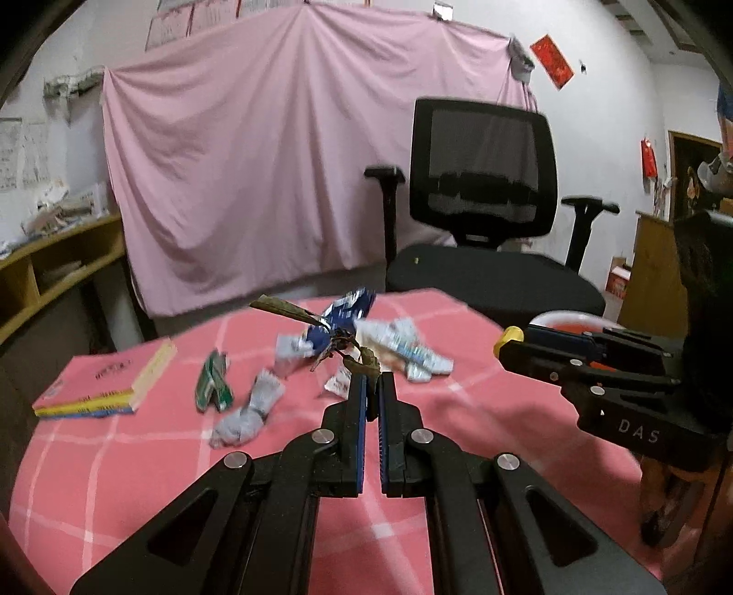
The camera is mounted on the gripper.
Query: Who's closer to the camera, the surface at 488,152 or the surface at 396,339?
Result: The surface at 396,339
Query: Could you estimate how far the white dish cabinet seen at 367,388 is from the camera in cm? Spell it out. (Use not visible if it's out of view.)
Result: not visible
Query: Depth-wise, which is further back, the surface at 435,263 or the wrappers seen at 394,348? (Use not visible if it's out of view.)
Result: The surface at 435,263
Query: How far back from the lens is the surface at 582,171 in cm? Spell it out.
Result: One hundred twenty-four centimetres
